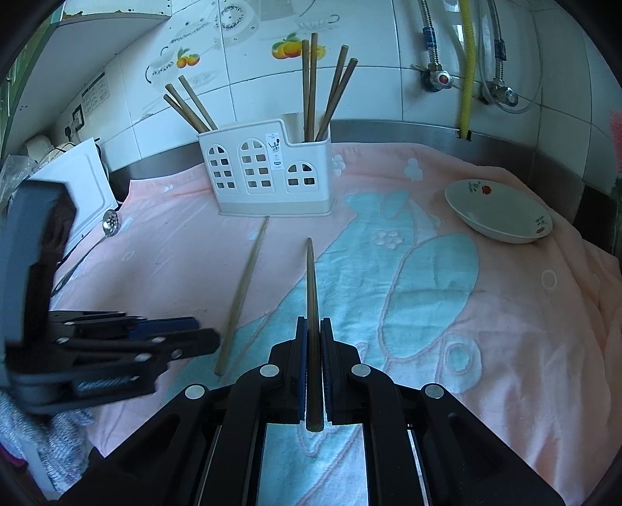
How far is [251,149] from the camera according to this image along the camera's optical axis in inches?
11.19

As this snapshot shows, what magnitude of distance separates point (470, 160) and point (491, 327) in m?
0.342

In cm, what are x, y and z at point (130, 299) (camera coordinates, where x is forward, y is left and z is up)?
(23.9, 23.0, -4.5)

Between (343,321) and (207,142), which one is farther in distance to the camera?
(207,142)

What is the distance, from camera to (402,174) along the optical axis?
391mm

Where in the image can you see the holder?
(272,175)

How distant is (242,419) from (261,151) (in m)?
0.301

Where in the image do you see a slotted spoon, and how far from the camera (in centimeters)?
(110,223), 39.5 centimeters

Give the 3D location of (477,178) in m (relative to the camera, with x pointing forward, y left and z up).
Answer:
(0.332, -0.299, 0.155)

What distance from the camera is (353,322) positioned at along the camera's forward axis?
193mm

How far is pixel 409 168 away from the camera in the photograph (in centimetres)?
38.3

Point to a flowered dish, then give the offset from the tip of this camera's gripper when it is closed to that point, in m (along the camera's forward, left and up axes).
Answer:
[498, 212], offset (0.154, -0.293, 0.118)

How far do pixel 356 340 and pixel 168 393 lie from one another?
0.163 meters

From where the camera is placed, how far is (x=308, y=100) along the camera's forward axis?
228mm

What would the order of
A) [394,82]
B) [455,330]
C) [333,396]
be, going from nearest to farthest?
[333,396], [455,330], [394,82]

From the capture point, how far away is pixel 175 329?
0.516 feet

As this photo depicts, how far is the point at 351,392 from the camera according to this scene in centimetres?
7.2

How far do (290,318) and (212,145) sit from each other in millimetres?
266

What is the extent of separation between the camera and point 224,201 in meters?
0.359

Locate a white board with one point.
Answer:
(74,187)
